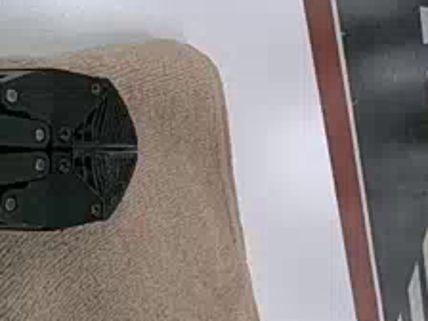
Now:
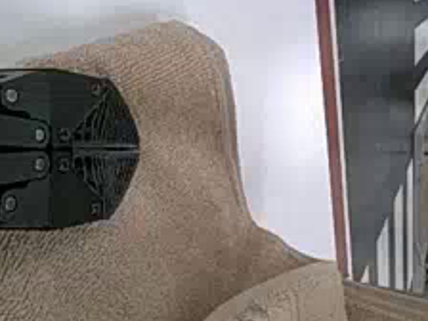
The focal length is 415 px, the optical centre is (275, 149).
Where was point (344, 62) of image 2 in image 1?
[358, 106]
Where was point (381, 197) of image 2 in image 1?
[408, 242]
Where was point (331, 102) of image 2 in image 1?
[348, 145]
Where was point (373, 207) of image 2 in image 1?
[400, 252]
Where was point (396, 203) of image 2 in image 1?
[425, 247]
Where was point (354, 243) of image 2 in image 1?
[384, 289]
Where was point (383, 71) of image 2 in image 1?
[398, 113]
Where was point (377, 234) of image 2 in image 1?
[408, 280]
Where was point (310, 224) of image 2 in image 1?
[315, 240]
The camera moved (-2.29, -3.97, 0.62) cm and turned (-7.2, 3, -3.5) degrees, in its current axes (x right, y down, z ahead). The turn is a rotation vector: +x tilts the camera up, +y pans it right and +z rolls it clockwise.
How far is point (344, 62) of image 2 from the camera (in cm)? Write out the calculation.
Same point in image 1: (358, 106)
Lens distortion: small
With the camera's turn undone = (358, 106) rotated by (7.2, -3, 3.5) degrees = (341, 58)
Parallax in y = 58 - 62 = -4 px, too small to triangulate
Estimated depth: about 328.9 cm
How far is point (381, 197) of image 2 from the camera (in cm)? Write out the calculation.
Same point in image 1: (408, 242)
Lens distortion: small
With the camera's turn undone = (408, 242) rotated by (7.2, -3, 3.5) degrees = (378, 194)
Parallax in x = 378 - 381 = -3 px, too small to triangulate
Estimated depth: about 465.4 cm
